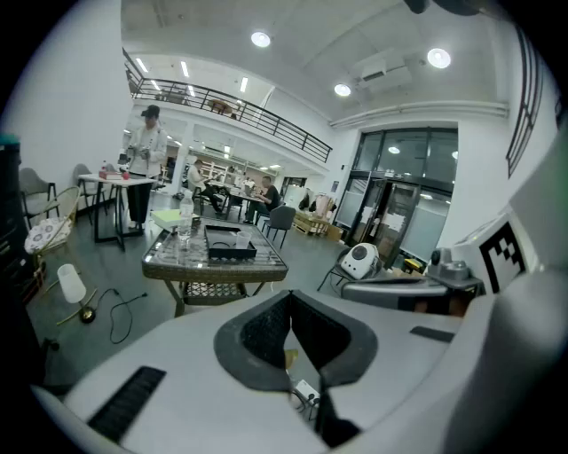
(1) distance from camera to the spot seen at (230, 252), in m?
Solution: About 0.57 metres.
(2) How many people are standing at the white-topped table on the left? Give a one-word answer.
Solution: One
(3) How far is the spot seen at (241, 237) to the point at (382, 124), in m?
Solution: About 5.37 metres.
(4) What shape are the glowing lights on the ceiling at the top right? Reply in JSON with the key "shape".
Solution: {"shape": "round"}
(5) Is the point at (383, 149) at less than 1.9 metres from the camera? Reply YES or NO.
Solution: NO.
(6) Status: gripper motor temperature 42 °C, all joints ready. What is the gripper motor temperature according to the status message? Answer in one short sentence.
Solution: The gripper motor temperature is 42 °C.
(7) Roughly how far is the point at (383, 149) from the spot seen at (230, 252) in the actual scene, in m?
Solution: About 5.50 metres.
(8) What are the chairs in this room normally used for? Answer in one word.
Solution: Sitting
